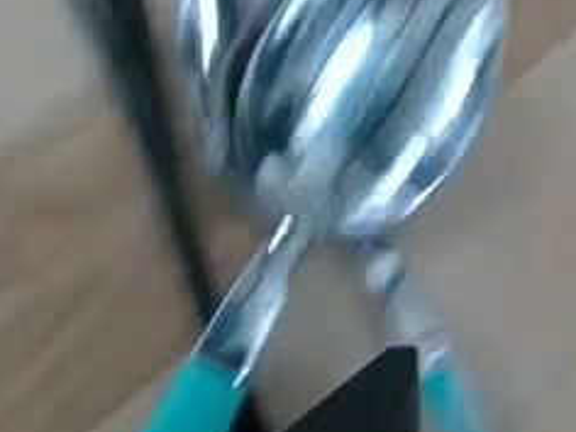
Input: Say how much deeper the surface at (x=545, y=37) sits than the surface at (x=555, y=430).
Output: 1.0 inches.
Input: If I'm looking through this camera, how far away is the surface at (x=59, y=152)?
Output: 5.8 inches.
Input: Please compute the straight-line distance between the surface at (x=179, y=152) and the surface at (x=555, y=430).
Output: 3.3 inches.
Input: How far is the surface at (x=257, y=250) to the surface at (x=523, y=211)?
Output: 2.0 inches.
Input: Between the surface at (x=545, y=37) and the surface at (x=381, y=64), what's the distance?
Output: 2.2 inches.
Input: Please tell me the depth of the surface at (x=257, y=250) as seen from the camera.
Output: 5.5 inches.
